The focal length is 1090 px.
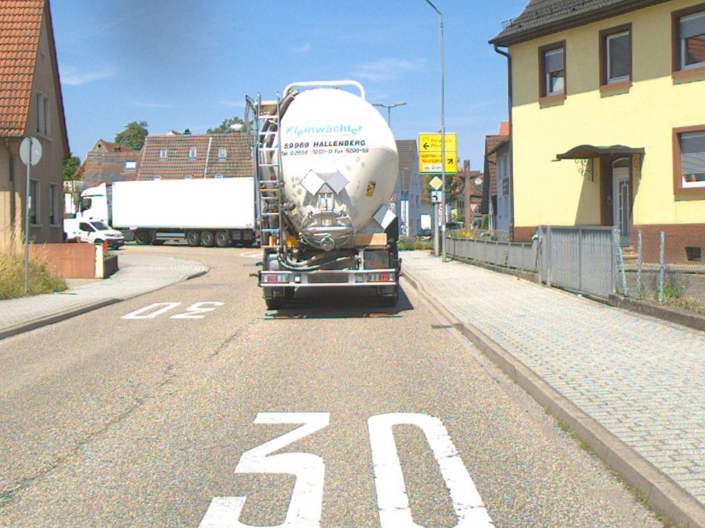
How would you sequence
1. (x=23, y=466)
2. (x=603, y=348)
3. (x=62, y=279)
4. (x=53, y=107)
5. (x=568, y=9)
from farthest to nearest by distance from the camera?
(x=53, y=107)
(x=568, y=9)
(x=62, y=279)
(x=603, y=348)
(x=23, y=466)

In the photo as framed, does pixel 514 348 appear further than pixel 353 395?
Yes

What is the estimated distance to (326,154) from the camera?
17785 mm

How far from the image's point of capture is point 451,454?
7369mm

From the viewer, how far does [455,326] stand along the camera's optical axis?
16582 millimetres

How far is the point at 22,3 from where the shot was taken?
1379 inches

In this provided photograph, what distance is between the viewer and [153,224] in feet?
231

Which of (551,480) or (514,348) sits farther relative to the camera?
(514,348)

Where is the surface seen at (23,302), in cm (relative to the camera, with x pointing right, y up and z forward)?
(-649, -73, 2160)

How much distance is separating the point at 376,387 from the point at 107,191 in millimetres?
64276

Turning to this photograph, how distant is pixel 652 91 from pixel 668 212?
3.07m

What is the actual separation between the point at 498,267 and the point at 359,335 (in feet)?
48.6

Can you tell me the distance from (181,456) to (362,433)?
1446 millimetres

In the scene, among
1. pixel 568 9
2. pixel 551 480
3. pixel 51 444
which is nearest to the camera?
pixel 551 480

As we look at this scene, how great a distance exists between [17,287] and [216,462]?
17038mm

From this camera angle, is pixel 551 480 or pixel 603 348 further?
pixel 603 348

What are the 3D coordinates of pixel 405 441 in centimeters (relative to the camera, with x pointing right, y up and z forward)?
(38, -120, 778)

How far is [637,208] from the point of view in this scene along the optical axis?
95.1 feet

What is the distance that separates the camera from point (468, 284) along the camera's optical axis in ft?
82.2

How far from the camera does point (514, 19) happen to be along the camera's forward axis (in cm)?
3395

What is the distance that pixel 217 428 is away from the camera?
8304mm

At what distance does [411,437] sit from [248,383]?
320 cm

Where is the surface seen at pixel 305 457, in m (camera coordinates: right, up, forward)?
(-0.31, -1.23, 7.35)
